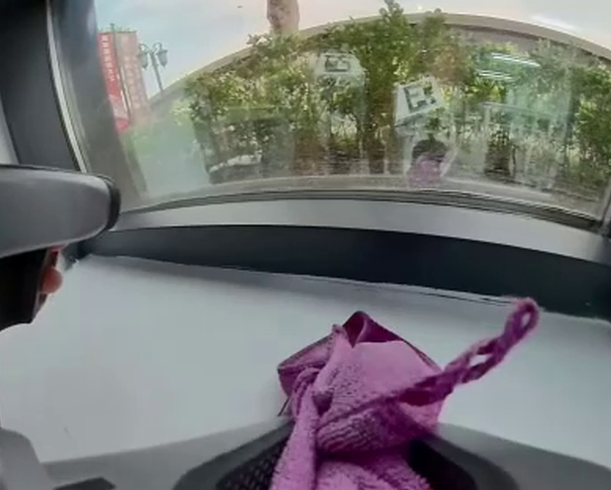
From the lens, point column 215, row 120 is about 12 in away.
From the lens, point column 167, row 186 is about 15 in away.
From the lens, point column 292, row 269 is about 9 in away.
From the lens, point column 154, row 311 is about 9 in away.
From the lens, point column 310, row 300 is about 7 in away.
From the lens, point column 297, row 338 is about 6 in away.
